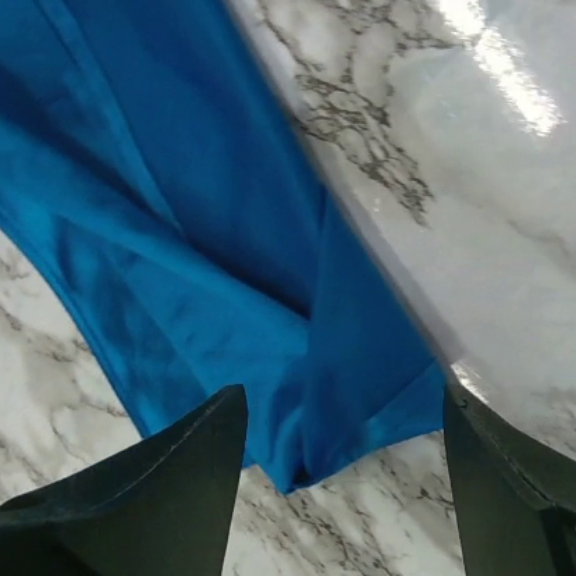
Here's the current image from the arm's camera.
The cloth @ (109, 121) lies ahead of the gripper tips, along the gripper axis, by 0.131 m.
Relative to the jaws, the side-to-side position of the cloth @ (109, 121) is 0.100 m to the left.
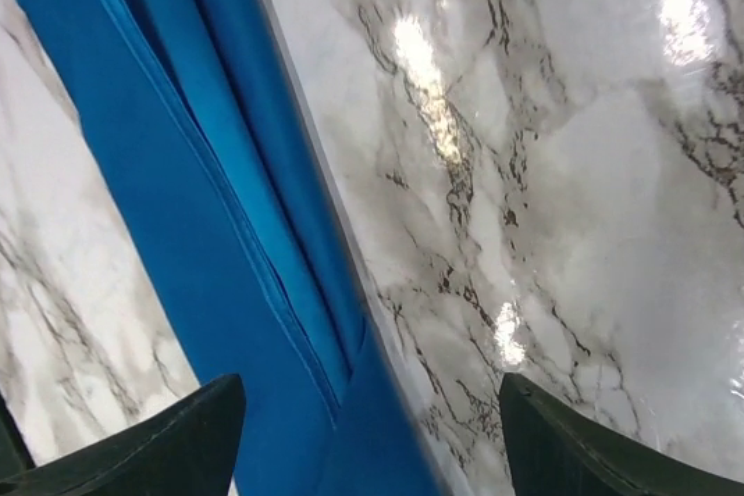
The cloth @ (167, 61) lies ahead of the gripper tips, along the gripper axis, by 0.089 m.
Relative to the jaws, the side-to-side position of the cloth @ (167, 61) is 0.063 m to the left.
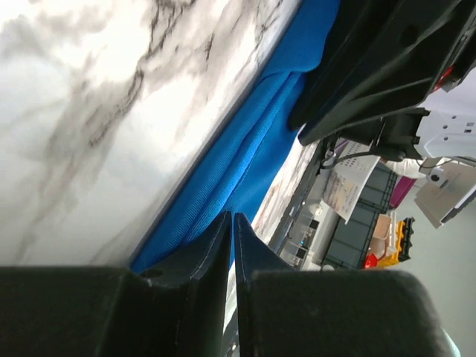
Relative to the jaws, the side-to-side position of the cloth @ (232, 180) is 0.003 m to the right.
